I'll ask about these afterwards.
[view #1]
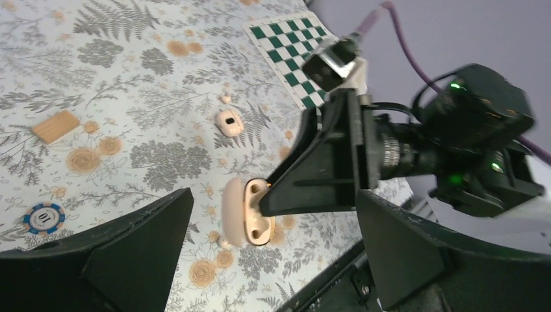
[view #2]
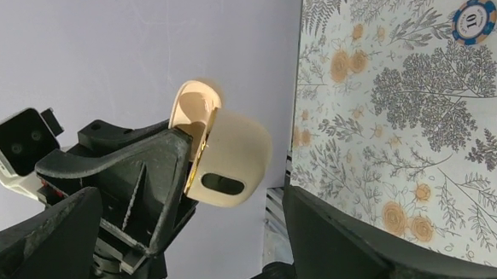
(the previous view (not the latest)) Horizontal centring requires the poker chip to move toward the right.
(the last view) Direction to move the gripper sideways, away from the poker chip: left.
